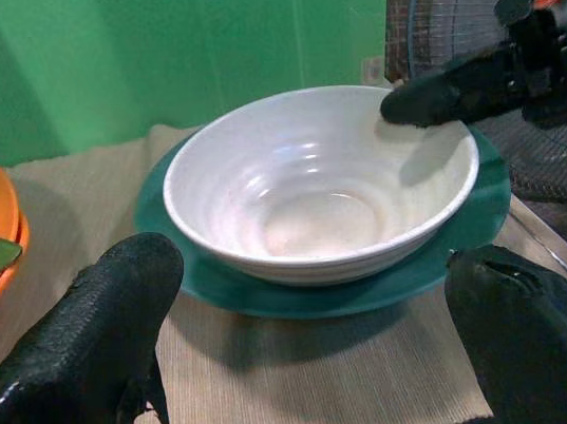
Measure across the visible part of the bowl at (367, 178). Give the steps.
Real size: about 14.8 cm
Edge pixels: (166, 210), (477, 161)
Size in pixels = sqrt((477 - 166)^2 + (210 - 161)^2) = 315 px
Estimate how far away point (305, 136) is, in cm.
29.0
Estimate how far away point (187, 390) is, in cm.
20.3
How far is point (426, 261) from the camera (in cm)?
19.5
